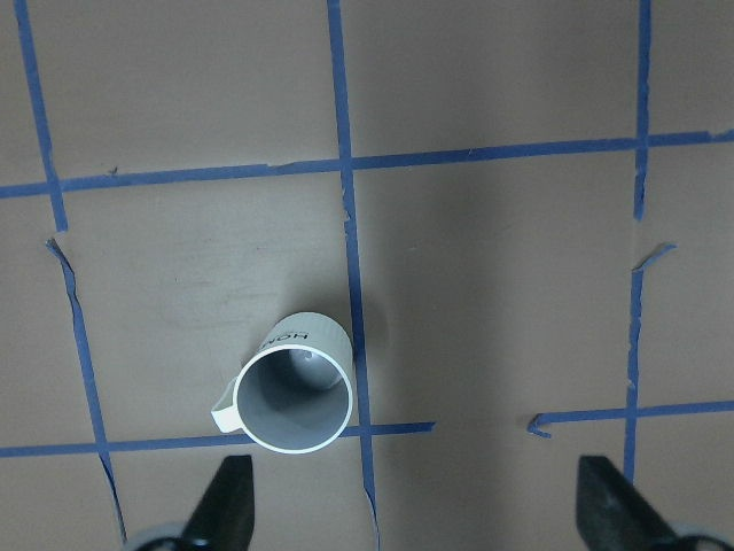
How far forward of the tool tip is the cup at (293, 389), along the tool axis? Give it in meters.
0.299 m.
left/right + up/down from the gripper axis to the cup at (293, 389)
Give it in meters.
0.082 m to the left; 0.075 m down.
